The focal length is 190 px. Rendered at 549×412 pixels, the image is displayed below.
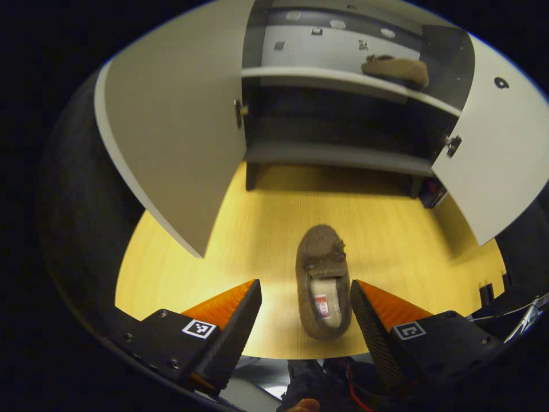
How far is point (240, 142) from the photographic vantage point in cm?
29.6

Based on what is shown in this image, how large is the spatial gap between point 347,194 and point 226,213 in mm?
304

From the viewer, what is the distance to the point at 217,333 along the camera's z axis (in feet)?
0.220

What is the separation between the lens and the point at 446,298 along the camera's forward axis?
235 millimetres

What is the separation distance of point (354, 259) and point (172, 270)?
39.4 centimetres

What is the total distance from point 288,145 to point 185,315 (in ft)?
1.126

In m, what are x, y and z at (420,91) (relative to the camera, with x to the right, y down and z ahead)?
(0.220, -0.217, 0.165)

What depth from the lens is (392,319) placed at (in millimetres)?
68

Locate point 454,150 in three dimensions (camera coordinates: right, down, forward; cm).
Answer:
(34.6, -13.1, 21.2)

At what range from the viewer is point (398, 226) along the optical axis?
374 mm

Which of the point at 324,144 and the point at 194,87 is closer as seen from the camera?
the point at 194,87

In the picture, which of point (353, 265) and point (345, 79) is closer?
point (345, 79)

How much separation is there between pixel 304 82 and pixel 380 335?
20.87 inches

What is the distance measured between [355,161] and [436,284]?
0.384 meters

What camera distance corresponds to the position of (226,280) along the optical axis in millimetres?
325

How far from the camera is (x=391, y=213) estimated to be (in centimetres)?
40.0

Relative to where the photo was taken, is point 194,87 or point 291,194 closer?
point 194,87

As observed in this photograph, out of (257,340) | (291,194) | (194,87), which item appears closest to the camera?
(194,87)

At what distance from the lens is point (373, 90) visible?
0.347 metres

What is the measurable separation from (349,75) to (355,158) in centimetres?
18.2

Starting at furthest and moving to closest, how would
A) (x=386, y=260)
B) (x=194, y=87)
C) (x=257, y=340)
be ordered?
(x=386, y=260), (x=257, y=340), (x=194, y=87)

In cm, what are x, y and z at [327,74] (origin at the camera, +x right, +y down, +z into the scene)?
(6.3, -21.5, 18.9)

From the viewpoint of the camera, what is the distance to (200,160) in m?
0.185
